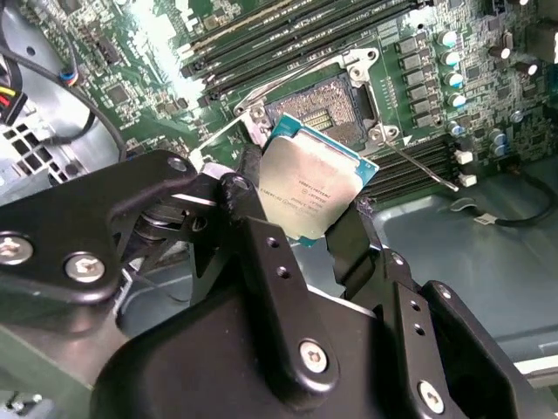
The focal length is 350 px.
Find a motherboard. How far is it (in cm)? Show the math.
Location: (442, 78)
Edge pixels: (94, 101), (548, 101)
Apparent size = 548 - 94 = 454 px
True size ≈ 31.3 cm
Distance from the camera = focal length × true size / apparent size = 350 × 31.3 / 454 = 24.1 cm
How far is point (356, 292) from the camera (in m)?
0.120
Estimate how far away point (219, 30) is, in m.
0.214
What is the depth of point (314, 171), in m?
0.139
